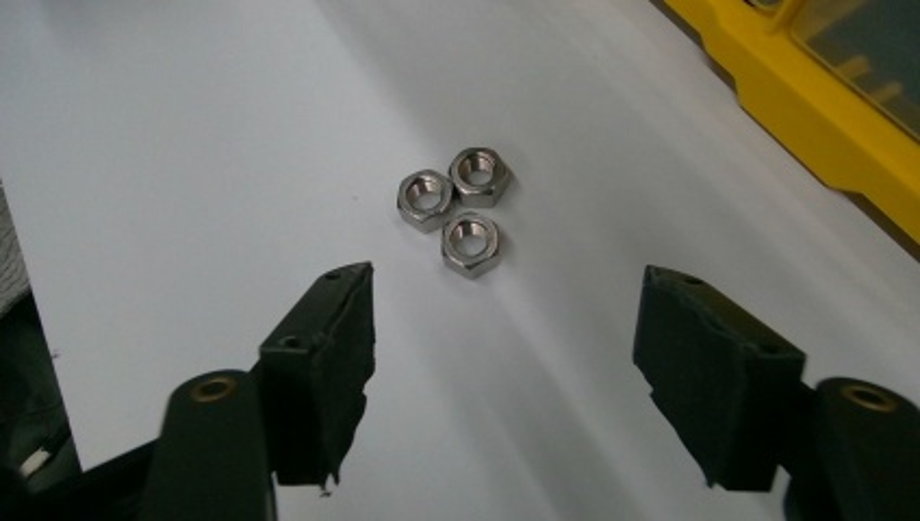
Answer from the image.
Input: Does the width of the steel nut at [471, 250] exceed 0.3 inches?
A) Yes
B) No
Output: A)
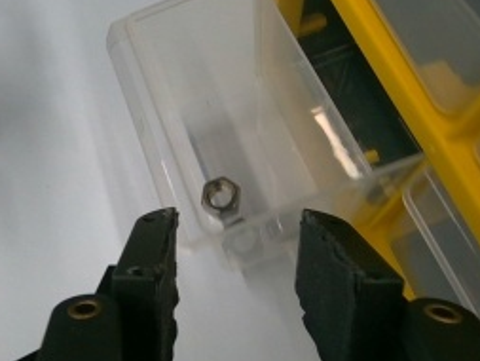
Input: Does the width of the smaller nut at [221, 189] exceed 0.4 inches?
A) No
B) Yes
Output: B)
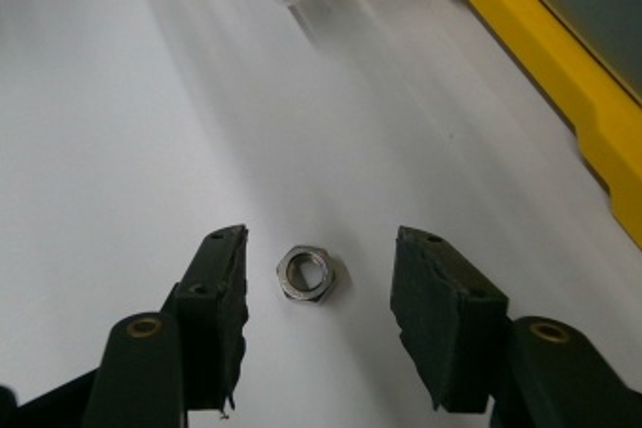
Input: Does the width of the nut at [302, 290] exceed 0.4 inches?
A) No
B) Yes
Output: B)
